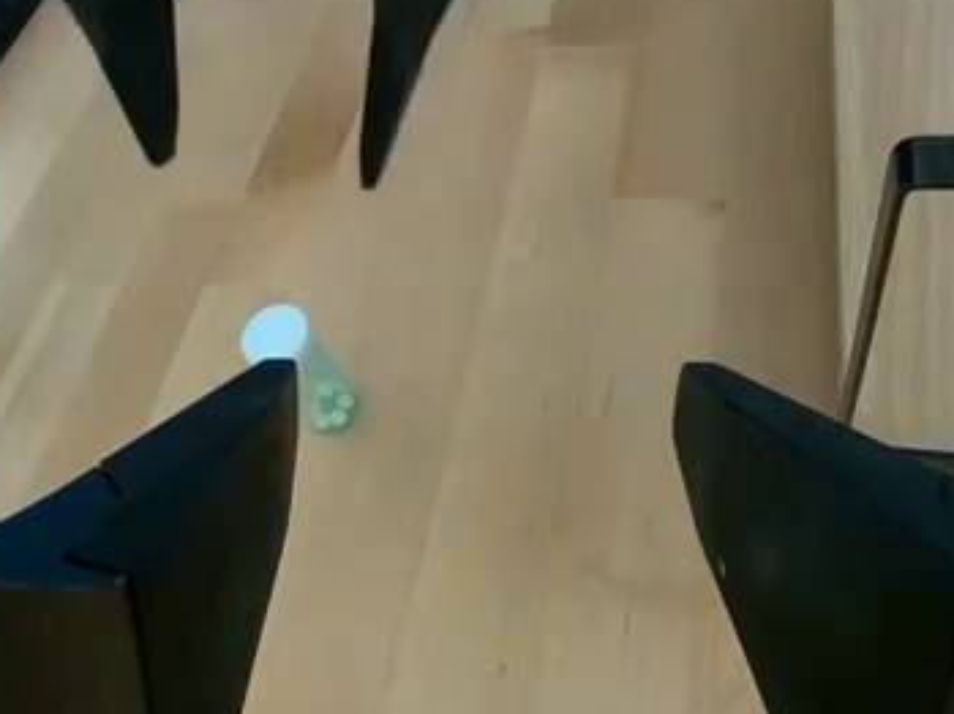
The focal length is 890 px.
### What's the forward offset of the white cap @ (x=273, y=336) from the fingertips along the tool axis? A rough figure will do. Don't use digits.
Twenty centimetres.

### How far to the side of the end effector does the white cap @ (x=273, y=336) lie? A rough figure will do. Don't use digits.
Six centimetres left.

